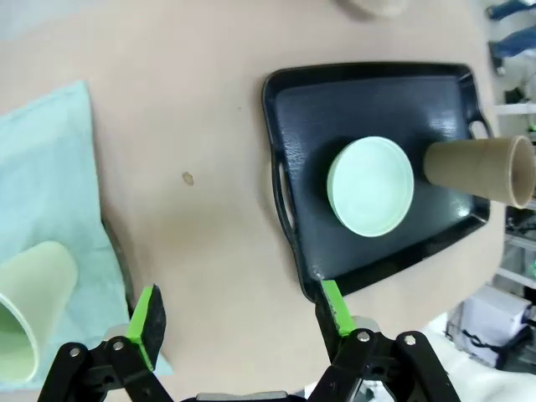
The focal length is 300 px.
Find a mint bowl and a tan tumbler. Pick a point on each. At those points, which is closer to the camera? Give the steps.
Mint bowl: pixel (370, 187), depth ≈ 33.7 cm
Tan tumbler: pixel (477, 167), depth ≈ 30.3 cm
Comparison: 30.3 < 33.7
Closer: tan tumbler
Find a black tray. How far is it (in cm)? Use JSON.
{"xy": [368, 100], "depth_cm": 37.7}
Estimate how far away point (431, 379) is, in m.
0.07
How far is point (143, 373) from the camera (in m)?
0.08
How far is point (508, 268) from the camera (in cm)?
193.8
